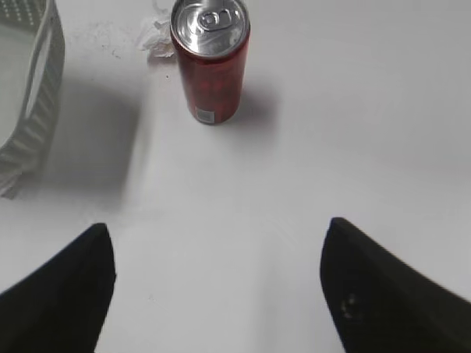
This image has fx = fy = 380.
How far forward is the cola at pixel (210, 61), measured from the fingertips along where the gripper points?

0.170 m

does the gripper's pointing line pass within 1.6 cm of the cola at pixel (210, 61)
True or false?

false

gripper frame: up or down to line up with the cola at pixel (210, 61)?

up

